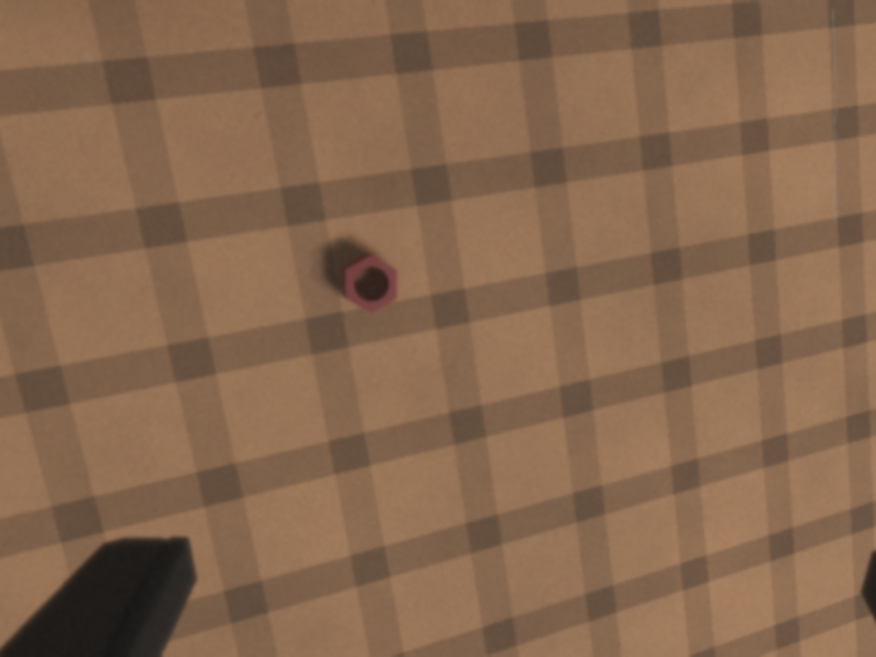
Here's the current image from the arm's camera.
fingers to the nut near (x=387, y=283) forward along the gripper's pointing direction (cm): 8.4
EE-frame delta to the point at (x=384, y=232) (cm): left 2.7, up 0.0, forward 9.1
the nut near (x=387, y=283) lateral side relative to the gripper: left
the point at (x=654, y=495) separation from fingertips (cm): 11.7
